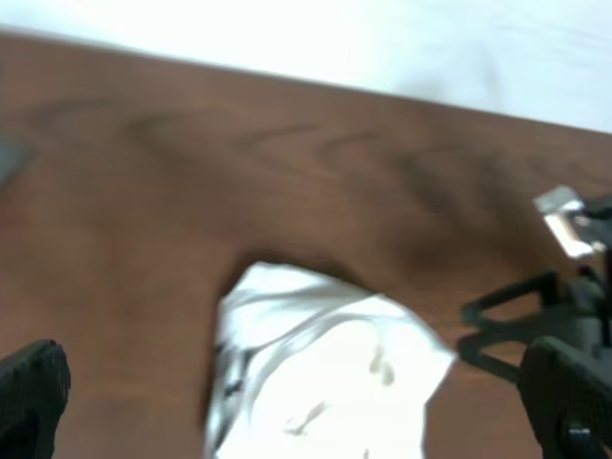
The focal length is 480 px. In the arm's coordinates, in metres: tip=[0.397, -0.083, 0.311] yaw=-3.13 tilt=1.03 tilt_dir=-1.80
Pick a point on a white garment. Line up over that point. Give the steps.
White garment: pixel (334, 363)
Spot straight below the gripper: (134, 441)
Error right in the picture ≈ 0.136 m
Error up in the picture ≈ 0.055 m
Picture right, in the arm's axes = (cos(yaw), sin(yaw)) = (cos(-3.13), sin(-3.13)) = (-1.000, -0.012)
Picture up, in the arm's axes = (-sin(yaw), cos(yaw)) = (0.012, -1.000)
Move = error right × picture right + error up × picture up = 0.136 × (-1.000, -0.012) + 0.055 × (0.012, -1.000) = (-0.135, -0.057) m
Goal = tip + move = (0.397, -0.083) + (-0.135, -0.057) = (0.262, -0.140) m
Distance to move = √((-0.135)² + (-0.057)²) = 0.147 m
Lined up already (within 0.02 m)? 0.147 ≥ 0.02, so no
